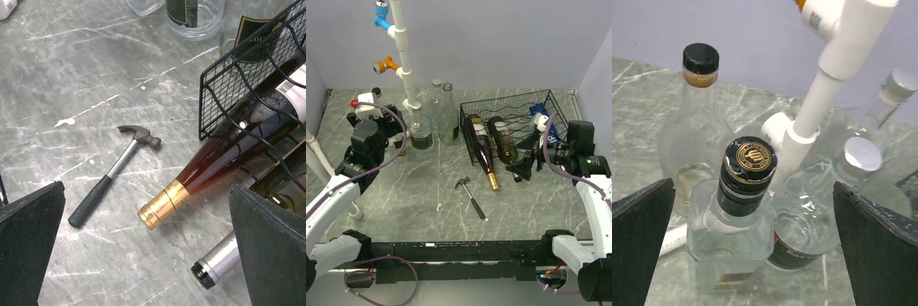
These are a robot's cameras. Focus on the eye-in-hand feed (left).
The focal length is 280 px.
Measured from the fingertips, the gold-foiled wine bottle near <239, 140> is 21.5 cm away.
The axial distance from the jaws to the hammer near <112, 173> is 15.3 cm.
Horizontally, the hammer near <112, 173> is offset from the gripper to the left.
